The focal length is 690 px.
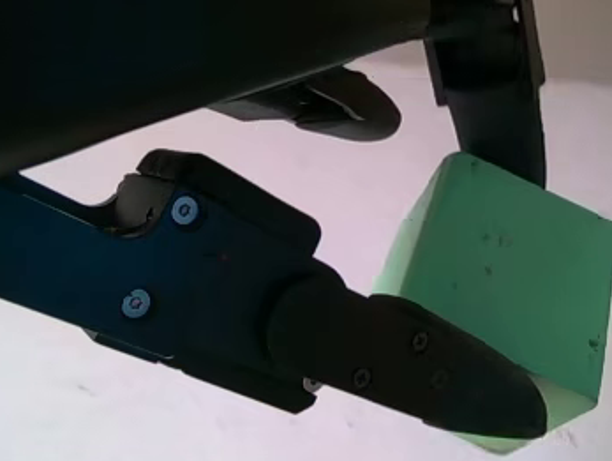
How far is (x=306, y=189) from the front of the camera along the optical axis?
0.449 m

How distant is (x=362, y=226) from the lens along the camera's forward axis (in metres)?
0.432

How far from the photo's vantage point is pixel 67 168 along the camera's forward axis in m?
0.413

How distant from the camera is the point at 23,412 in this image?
1.018 ft

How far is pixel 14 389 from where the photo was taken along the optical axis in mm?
317

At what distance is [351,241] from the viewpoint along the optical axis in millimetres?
421
